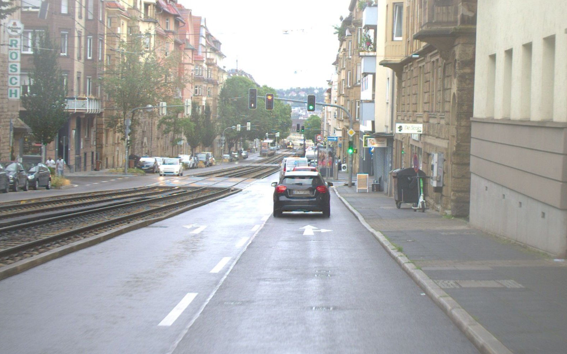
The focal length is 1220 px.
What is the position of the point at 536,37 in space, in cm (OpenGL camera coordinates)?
(467, 257, -2258)

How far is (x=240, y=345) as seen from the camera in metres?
10.7

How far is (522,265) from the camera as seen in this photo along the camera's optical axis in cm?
1820

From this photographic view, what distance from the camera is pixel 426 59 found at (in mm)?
49696

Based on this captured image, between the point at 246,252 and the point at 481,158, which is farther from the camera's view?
the point at 481,158

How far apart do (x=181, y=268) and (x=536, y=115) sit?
843 centimetres

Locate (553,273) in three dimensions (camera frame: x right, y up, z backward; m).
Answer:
(3.73, -1.33, -16.82)

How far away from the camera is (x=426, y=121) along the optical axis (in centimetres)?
4928

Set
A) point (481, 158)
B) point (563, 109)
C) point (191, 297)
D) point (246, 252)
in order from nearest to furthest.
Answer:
point (191, 297), point (563, 109), point (246, 252), point (481, 158)

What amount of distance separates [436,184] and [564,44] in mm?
22873

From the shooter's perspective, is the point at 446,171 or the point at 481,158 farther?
the point at 446,171

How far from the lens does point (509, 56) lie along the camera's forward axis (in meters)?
26.0

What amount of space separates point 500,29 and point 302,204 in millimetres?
11337

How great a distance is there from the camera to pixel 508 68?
85.7 ft

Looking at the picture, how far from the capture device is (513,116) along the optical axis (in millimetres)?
25166

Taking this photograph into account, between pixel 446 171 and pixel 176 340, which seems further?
pixel 446 171

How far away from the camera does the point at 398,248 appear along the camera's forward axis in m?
22.5

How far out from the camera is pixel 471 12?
3470cm

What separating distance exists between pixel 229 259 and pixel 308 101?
193ft

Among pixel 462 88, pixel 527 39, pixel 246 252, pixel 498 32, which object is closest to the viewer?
pixel 246 252

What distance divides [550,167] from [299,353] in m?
11.1

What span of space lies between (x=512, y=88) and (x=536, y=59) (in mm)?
2357

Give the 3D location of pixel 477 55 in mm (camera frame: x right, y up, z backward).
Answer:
(5441, 3392, -34269)
